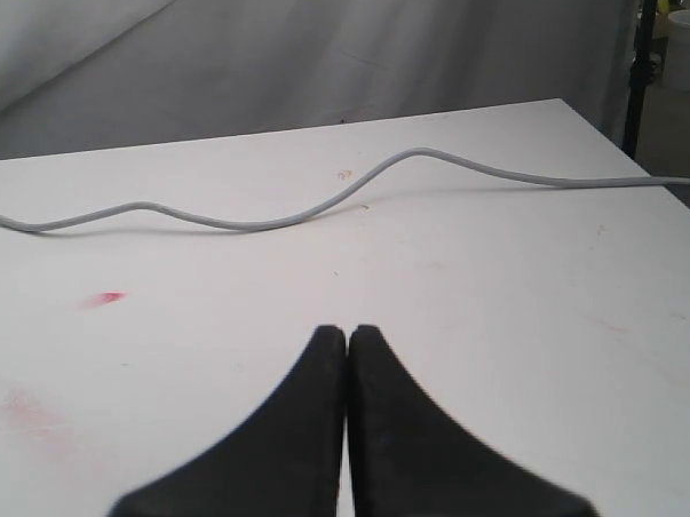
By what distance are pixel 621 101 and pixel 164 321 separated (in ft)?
3.019

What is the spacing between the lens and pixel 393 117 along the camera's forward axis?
0.989 metres

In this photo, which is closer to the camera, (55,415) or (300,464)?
(300,464)

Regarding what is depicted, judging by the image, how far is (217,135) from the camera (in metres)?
0.964

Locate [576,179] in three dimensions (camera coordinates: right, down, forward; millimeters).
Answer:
(217, -75, 534)

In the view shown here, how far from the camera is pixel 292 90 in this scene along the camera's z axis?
3.091ft

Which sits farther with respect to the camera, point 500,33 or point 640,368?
point 500,33

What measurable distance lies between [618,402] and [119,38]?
2.726 ft

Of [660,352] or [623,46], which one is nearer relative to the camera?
[660,352]

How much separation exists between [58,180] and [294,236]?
0.299m

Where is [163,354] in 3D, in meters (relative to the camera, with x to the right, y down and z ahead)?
(-0.123, 0.064, 0.383)

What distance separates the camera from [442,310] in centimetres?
40.0

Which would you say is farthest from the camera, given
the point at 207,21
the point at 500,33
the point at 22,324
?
the point at 500,33

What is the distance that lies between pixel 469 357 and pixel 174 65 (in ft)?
2.391

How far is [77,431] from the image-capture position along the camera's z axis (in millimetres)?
336

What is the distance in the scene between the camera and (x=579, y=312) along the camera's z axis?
15.28 inches

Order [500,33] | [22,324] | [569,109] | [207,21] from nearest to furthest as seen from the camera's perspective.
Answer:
[22,324], [569,109], [207,21], [500,33]

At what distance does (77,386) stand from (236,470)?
346mm

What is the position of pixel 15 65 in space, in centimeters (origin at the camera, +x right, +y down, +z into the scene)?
(-49.7, -29.1, 84.3)

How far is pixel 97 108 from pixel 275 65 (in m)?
0.294

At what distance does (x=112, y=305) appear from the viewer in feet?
1.405

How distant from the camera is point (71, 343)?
398 mm

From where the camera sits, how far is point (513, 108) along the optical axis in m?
0.678
